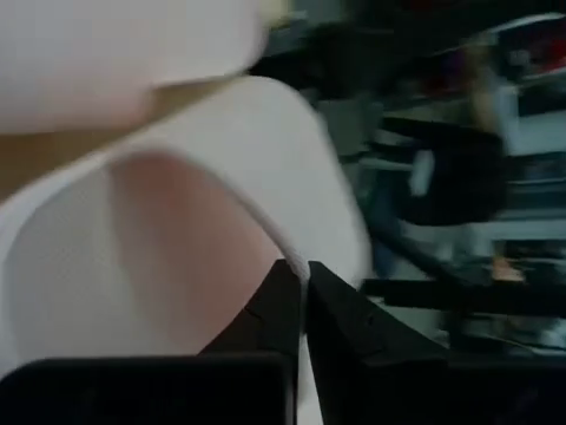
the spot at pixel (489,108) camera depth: 200.8 centimetres
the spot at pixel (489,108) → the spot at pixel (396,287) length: 178.9 centimetres
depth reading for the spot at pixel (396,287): 59.8 centimetres
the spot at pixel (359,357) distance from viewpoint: 5.9 centimetres
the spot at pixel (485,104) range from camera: 201.6 centimetres
